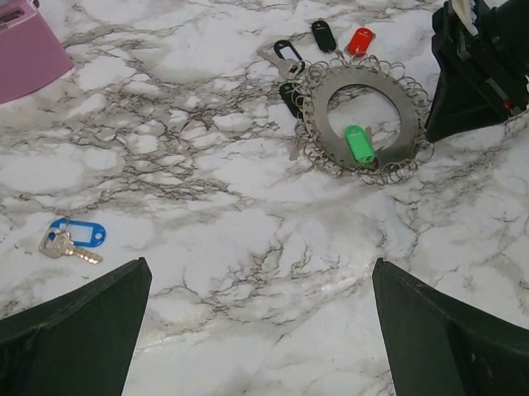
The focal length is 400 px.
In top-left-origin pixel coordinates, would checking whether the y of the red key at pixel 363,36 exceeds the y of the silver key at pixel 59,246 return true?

no

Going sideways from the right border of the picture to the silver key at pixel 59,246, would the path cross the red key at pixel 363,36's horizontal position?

yes

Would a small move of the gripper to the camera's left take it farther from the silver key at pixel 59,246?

no

